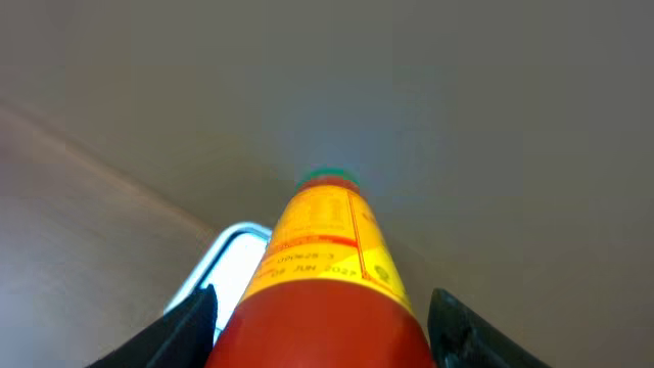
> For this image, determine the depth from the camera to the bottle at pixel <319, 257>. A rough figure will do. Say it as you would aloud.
Eighty-nine millimetres.
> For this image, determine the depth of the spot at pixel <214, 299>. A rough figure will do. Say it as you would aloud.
Ninety-three millimetres.
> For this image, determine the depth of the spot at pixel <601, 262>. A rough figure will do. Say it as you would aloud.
Two hundred fifty-six millimetres.
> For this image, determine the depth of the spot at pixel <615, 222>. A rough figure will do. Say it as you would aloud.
Two hundred thirty-nine millimetres.
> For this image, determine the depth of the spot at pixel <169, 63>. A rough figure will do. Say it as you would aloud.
Three hundred twenty-four millimetres.
